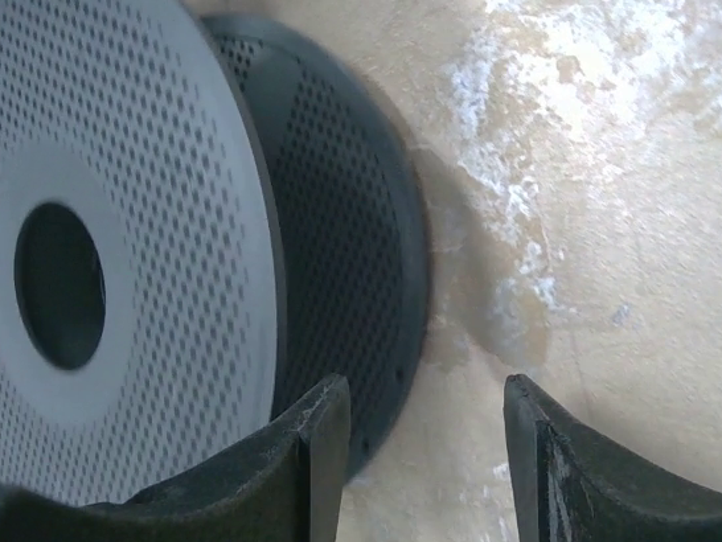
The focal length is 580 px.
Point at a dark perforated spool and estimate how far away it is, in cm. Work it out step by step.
Pixel: (341, 177)
Edges: (299, 34), (373, 451)
Size in pixels = sqrt((373 - 299)**2 + (451 - 34)**2) = 424 px
Physical size ~ 15.1 cm
Depth = focal length * physical size / size in pixels = 580 * 15.1 / 424 = 20.7 cm
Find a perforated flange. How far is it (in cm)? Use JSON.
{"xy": [81, 118], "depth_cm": 15.8}
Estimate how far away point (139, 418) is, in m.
0.157
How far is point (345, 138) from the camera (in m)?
0.196
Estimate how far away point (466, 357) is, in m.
0.180
